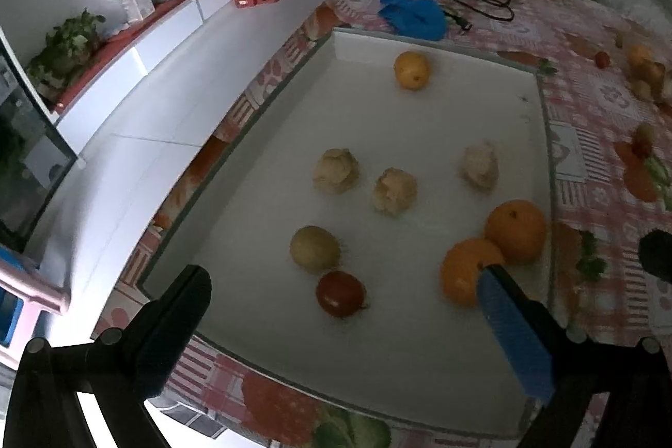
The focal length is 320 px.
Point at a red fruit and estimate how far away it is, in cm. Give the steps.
Position in the image: (341, 293)
Endpoints: (320, 306), (360, 281)
Span in pixels = sqrt((360 - 320)^2 + (306 - 281)^2) = 47 px
True span: about 2.3 cm
Distance from the camera = focal length * true span / span in pixels = 320 * 2.3 / 47 = 15.7 cm
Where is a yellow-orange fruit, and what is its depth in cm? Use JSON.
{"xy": [411, 70], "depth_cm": 25.2}
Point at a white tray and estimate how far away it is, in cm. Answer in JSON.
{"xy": [403, 346], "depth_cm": 14.4}
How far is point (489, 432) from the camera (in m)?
0.109
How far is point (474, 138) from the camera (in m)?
0.231
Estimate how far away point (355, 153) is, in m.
0.229
